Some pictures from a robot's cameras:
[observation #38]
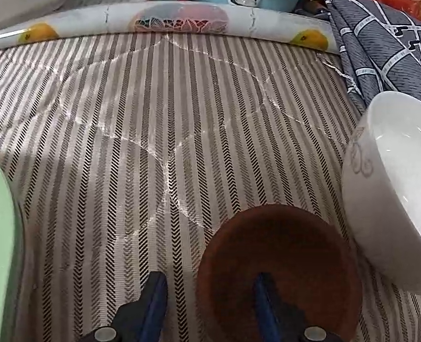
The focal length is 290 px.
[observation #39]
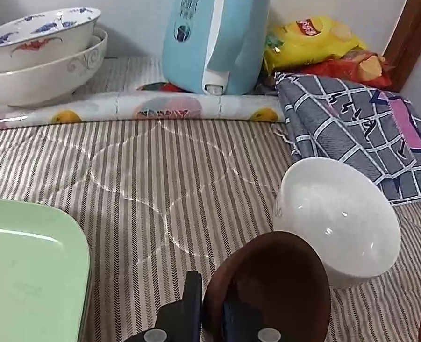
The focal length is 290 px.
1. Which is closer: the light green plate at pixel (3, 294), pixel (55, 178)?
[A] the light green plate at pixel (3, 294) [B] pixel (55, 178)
A
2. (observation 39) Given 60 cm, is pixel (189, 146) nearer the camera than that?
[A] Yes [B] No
A
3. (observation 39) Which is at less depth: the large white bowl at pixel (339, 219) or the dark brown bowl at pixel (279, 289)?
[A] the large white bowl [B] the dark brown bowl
B
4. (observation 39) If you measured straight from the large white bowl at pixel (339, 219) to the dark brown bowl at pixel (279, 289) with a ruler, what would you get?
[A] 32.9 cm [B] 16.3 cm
B
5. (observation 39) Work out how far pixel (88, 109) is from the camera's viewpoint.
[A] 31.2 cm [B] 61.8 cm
A
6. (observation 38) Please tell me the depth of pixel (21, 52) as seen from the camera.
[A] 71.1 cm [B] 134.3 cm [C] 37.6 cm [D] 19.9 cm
D
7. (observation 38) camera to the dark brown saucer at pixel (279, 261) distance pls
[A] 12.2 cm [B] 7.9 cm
A
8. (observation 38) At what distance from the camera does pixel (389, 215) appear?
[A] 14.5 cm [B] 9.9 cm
B
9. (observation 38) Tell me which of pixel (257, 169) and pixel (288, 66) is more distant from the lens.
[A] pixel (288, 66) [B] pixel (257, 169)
A
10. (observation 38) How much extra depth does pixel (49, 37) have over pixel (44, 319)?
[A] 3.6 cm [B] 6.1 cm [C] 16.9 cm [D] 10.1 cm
D
